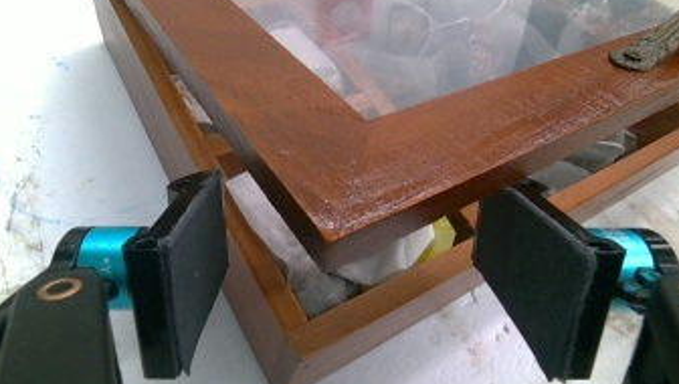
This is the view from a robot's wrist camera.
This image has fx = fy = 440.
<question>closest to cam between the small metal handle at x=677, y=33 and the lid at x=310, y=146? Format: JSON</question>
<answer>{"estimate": "lid"}</answer>
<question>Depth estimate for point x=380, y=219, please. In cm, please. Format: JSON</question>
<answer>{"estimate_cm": 7.1}</answer>
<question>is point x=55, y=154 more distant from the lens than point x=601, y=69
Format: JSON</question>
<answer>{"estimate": true}</answer>
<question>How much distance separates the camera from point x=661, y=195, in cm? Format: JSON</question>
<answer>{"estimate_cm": 23.2}</answer>
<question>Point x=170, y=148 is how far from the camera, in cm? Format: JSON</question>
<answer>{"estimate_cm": 14.8}</answer>
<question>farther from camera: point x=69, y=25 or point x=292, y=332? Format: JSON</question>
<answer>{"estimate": "point x=69, y=25"}</answer>
